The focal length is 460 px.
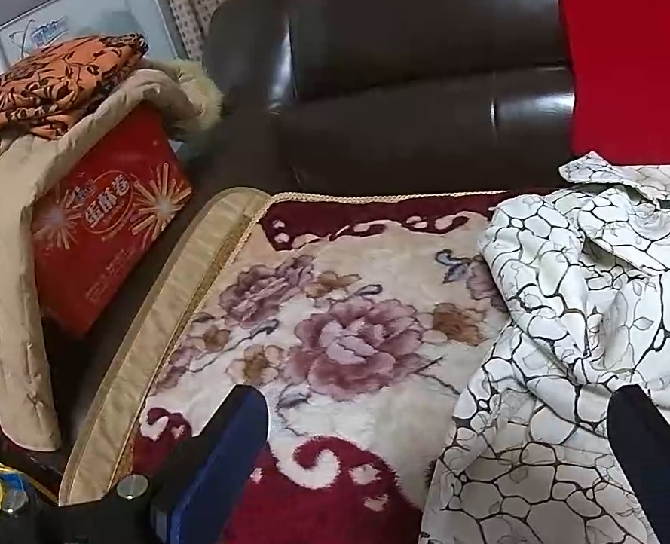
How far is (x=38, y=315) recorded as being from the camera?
16.39 inches

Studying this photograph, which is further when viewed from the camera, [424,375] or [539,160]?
[539,160]

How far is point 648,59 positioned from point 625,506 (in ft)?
1.744

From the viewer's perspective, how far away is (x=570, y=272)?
318 mm

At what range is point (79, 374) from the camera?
0.491m

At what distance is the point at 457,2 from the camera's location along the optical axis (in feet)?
1.907

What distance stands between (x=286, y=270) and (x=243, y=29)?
579 mm

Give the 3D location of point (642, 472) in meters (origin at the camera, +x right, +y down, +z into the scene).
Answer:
(0.061, 0.043, 0.073)

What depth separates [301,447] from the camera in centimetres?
35.4

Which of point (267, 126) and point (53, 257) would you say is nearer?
point (53, 257)

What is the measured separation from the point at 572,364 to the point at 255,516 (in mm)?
268

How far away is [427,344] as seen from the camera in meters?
0.386

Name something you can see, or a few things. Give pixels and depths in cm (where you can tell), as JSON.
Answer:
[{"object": "floral blanket", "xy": [345, 317], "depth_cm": 45.7}, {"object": "orange patterned cloth", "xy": [44, 91]}, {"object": "red box", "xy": [111, 219], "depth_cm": 54.2}]

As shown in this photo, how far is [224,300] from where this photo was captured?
1.856 ft

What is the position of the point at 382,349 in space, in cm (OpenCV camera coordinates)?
(4.1, 6.8, 40.2)

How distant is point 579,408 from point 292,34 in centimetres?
75.0

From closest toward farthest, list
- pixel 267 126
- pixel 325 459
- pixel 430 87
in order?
pixel 325 459, pixel 430 87, pixel 267 126

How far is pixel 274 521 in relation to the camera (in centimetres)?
32.6
